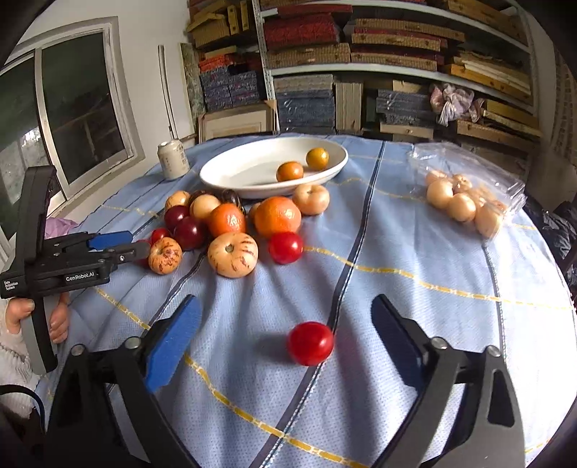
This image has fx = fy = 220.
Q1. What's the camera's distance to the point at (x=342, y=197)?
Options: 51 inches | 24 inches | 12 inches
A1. 12 inches

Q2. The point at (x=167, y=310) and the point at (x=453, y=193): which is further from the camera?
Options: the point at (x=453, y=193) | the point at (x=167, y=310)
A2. the point at (x=453, y=193)

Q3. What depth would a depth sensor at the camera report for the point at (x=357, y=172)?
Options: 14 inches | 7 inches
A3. 14 inches

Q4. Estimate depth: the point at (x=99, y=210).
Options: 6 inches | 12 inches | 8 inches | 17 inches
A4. 17 inches

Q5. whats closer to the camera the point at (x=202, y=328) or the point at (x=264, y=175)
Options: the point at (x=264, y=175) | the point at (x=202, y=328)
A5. the point at (x=202, y=328)

